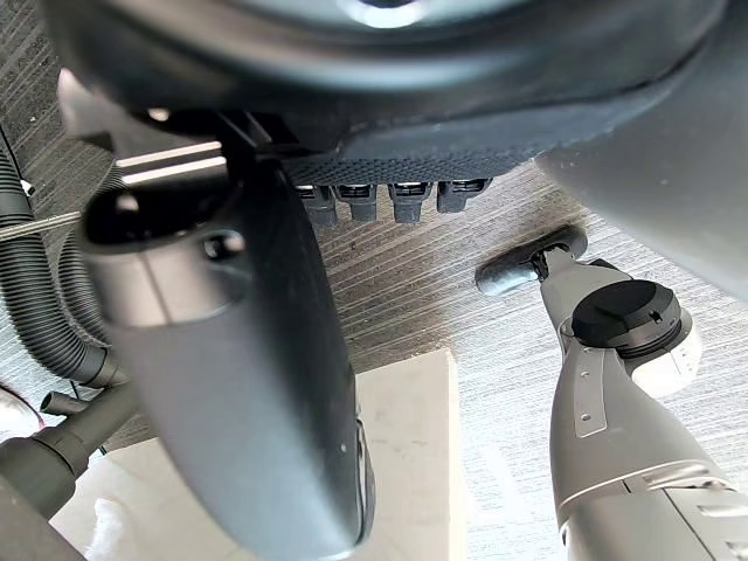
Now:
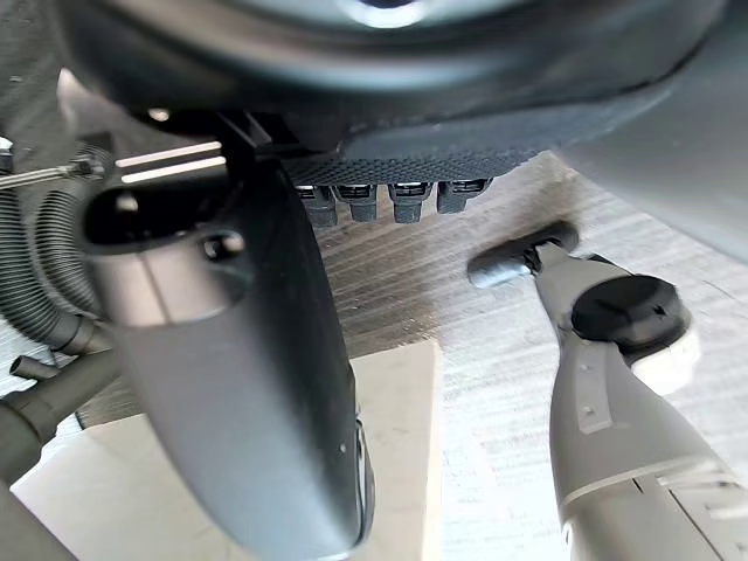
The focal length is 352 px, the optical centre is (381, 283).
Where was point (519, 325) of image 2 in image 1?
[531, 330]
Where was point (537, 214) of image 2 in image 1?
[542, 220]
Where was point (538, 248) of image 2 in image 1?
[545, 254]
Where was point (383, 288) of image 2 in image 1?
[393, 299]
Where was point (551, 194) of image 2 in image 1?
[555, 200]
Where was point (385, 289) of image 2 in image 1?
[395, 301]
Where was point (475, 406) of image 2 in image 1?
[491, 412]
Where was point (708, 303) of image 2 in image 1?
[720, 298]
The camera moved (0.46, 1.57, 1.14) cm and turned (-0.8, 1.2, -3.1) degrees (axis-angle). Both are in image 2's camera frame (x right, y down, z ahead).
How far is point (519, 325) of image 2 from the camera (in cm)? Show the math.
Match in image 1: (531, 330)
Lens distortion: small
With the camera's turn undone = (531, 330) rotated by (0.8, -1.2, 3.1) degrees = (520, 332)
Shift in y = 332 − 325 = 7 px, too small to triangulate
Depth by eye ≈ 72.5 cm
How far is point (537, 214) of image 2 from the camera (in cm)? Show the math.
Match in image 1: (542, 220)
Lens distortion: small
With the camera's turn undone = (542, 220) rotated by (0.8, -1.2, 3.1) degrees = (537, 224)
Shift in y = 224 − 214 = 10 px
Pixels from centre = 224 − 283 = -59 px
Depth = (focal length × move down − pixels from centre × move ahead) ÷ shift = (352 × 1.57 − (-59) × 1.14) ÷ 10 = (552.64 − (-67.26)) ÷ 10 = 619.9 ÷ 10 = 62.0 cm
